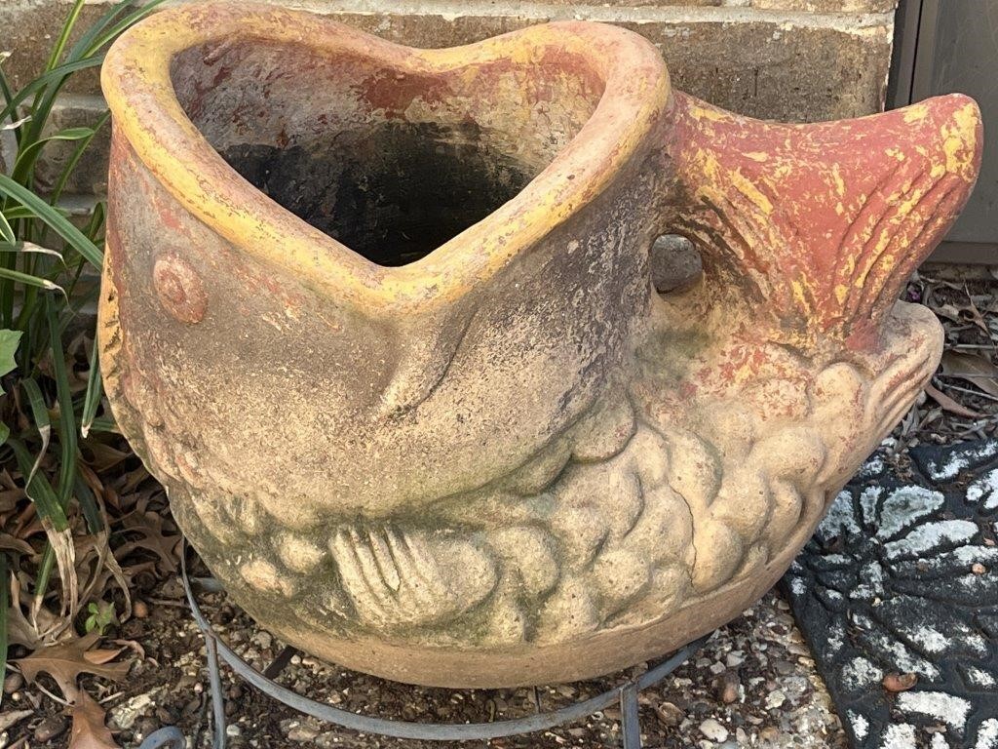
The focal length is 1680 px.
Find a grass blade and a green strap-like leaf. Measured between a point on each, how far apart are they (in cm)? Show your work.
Grass blade: pixel (63, 407), depth ≈ 80.8 cm
Green strap-like leaf: pixel (39, 490), depth ≈ 79.9 cm
Difference across the image ≈ 4.0 cm
Depth difference = 80.8 - 79.9 = 0.9 cm
Total distance = sqrt(difference across the image^2 + depth difference^2) = sqrt(4.0^2 + 0.9^2) = 4.1 cm
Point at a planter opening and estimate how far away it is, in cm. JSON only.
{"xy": [381, 136], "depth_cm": 74.0}
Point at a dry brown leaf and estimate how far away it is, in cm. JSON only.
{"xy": [73, 662], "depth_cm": 80.2}
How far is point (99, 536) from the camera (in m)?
0.824
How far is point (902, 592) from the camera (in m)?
0.827
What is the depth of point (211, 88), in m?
0.684
